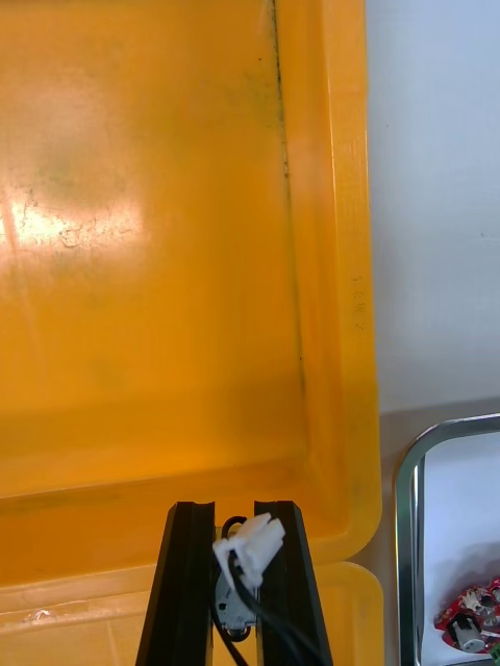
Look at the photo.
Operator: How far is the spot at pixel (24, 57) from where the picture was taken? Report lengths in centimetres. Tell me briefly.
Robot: Somewhere near 20.1 cm.
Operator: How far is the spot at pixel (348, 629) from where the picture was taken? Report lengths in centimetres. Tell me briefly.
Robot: Somewhere near 22.1 cm.
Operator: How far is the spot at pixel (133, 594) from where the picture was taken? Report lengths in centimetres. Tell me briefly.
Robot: Somewhere near 20.1 cm.
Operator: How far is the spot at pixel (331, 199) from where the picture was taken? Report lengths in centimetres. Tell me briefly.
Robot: Somewhere near 16.6 cm.
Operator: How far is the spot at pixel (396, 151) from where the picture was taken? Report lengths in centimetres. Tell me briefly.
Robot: Somewhere near 22.6 cm.
